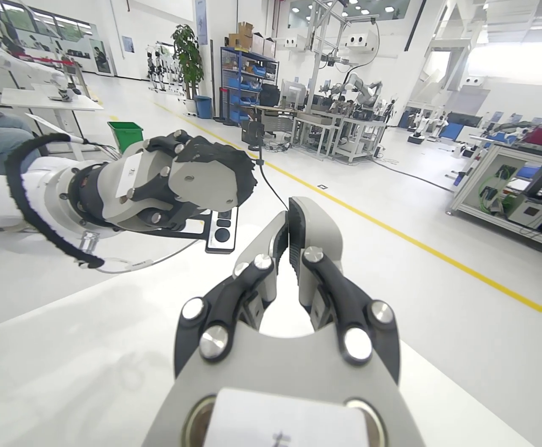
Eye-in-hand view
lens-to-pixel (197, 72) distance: 4.70m
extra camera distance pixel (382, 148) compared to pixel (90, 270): 3.82m
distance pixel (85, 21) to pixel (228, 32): 4.02m
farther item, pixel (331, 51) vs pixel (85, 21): pixel (85, 21)
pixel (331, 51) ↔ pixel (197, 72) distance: 3.24m
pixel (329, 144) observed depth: 3.92m
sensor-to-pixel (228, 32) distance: 4.31m
